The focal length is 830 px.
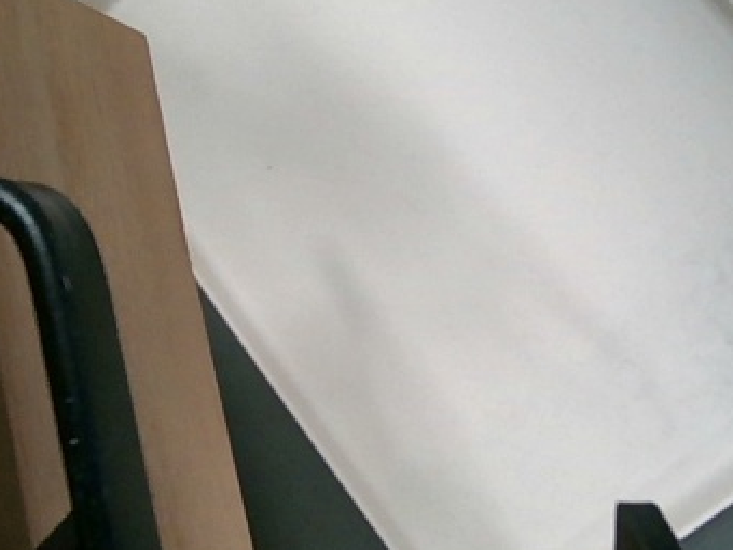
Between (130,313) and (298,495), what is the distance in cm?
22.5

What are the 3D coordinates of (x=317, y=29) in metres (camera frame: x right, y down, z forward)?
(-0.023, -0.120, 0.402)

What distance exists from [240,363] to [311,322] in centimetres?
4.4

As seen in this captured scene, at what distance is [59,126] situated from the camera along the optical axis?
0.205 metres

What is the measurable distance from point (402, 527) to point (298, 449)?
0.204 feet

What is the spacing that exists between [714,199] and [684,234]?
1.9cm

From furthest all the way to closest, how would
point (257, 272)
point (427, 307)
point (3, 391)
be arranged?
1. point (257, 272)
2. point (427, 307)
3. point (3, 391)

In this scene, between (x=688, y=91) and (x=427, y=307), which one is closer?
(x=688, y=91)

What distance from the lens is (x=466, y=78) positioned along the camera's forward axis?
1.246 ft

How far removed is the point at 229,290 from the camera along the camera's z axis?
0.420 metres

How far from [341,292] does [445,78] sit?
0.112 m

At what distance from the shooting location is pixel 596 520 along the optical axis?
368 millimetres

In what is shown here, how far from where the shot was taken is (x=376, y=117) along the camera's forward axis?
0.394 meters

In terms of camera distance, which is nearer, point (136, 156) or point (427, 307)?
point (136, 156)

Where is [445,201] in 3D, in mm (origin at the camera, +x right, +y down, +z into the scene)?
(37, -34, 385)

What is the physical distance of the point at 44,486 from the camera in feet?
0.539

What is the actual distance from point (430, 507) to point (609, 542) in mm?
82

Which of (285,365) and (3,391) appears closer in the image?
(3,391)

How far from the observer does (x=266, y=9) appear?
1.345 feet

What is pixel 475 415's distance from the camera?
1.257 feet

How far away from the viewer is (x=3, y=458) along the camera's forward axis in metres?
0.156

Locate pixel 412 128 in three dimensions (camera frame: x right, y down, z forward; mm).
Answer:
(22, -69, 389)

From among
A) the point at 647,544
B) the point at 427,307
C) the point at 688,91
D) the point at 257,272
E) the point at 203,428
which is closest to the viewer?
the point at 647,544
